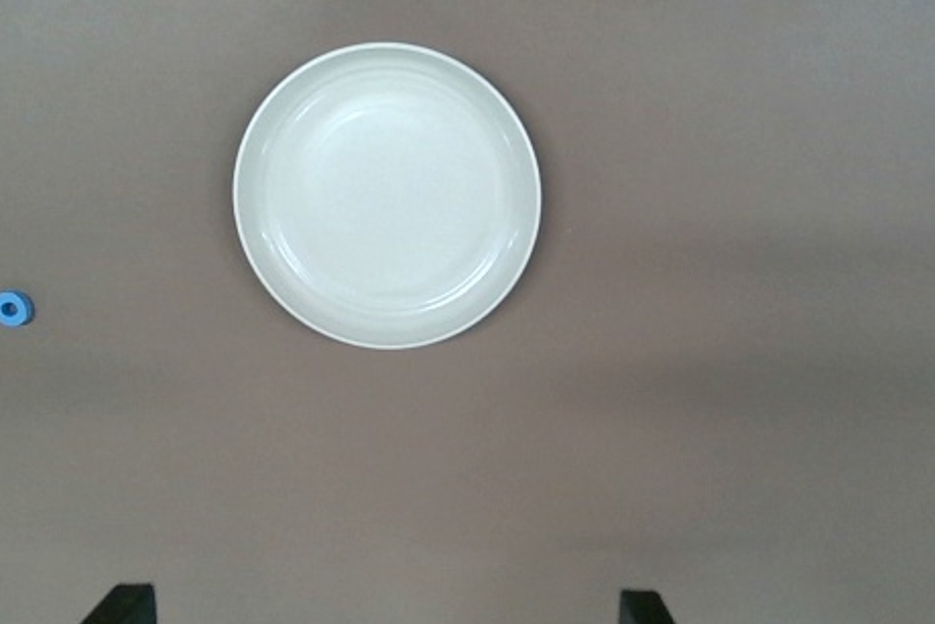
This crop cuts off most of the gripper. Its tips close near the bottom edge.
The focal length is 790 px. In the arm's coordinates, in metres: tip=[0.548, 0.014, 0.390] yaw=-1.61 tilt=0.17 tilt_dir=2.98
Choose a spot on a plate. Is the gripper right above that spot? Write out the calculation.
Plate: at (385, 175)
Where the gripper would land: (435, 247)
Gap right in the image: about -0.033 m
Gap up in the image: about 0.049 m
Image right, in the arm's axes = (cos(yaw), sin(yaw)) = (cos(-1.61), sin(-1.61)) = (-0.039, -0.999)
Image up, in the arm's axes = (-sin(yaw), cos(yaw)) = (0.999, -0.039)
Move = gap right * image right + gap up * image up = -0.033 * (-0.039, -0.999) + 0.049 * (0.999, -0.039) = (0.050, 0.031) m
New position = tip + move = (0.548, 0.014) + (0.050, 0.031) = (0.598, 0.045) m
Length of the move = sqrt(0.050^2 + 0.031^2) = 0.059 m
Lined up (within 0.02 m)? 0.059 >= 0.02, so no
